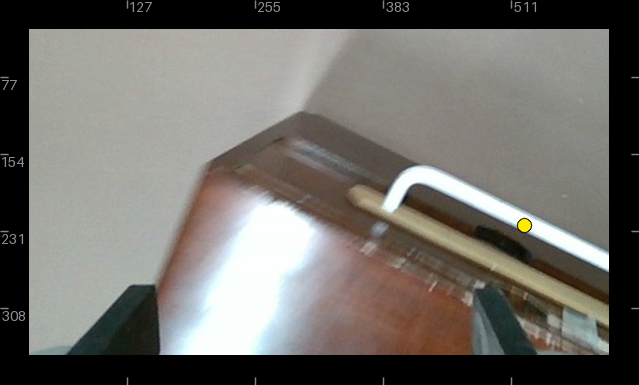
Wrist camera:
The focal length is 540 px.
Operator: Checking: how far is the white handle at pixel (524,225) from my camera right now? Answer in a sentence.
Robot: The estimated depth of the white handle at pixel (524,225) from the camera is 0.299 meters.
